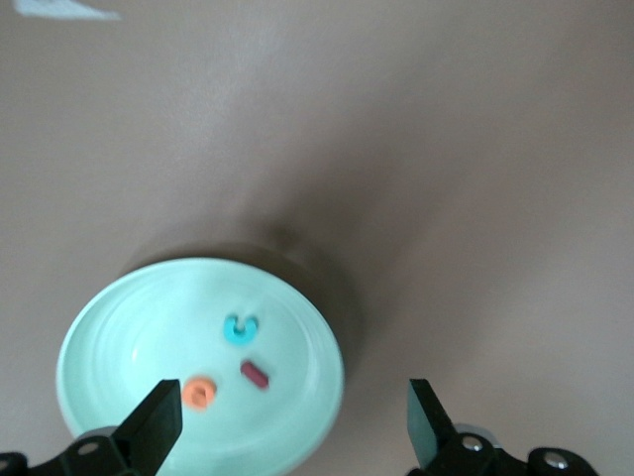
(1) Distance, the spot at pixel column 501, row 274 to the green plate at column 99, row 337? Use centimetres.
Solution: 30.5 centimeters
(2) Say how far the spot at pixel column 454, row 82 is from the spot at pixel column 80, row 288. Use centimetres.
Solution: 29.4 centimeters
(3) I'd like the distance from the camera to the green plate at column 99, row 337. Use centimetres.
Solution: 26.9 centimeters
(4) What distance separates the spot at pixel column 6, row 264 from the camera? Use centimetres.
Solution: 25.7 centimeters
